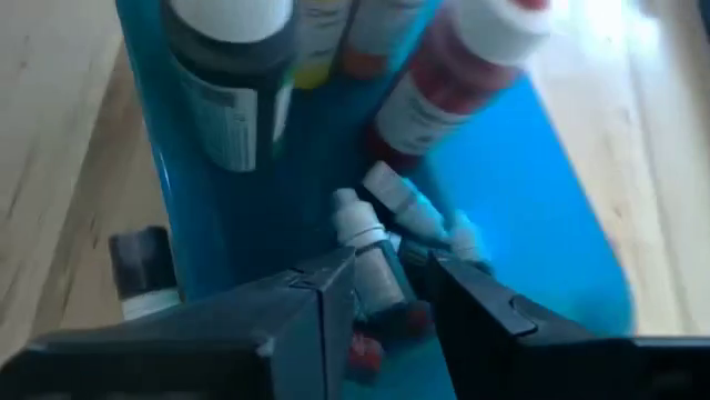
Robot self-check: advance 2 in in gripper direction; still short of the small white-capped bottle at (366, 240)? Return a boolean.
false
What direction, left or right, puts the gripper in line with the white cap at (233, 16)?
left
